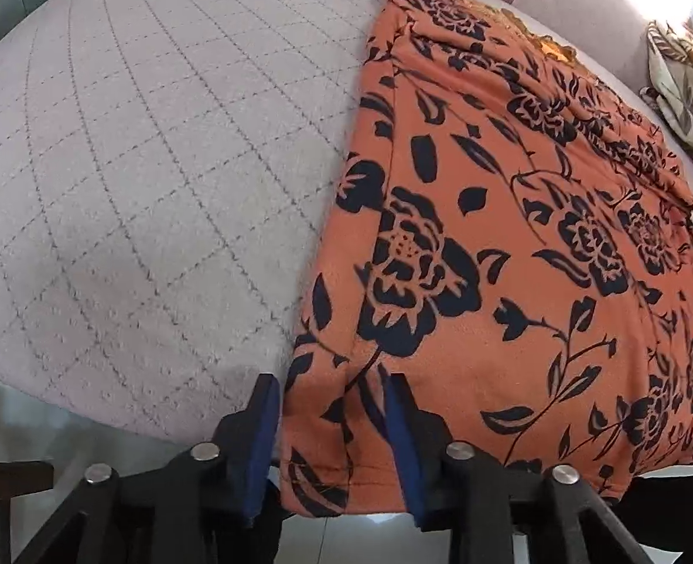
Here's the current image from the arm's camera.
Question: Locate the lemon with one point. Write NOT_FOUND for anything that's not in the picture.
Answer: NOT_FOUND

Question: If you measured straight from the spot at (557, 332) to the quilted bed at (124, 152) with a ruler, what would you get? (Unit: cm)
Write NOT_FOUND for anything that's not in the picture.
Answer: 21.7

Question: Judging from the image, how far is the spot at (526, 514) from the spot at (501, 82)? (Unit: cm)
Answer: 23.9

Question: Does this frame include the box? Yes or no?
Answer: no

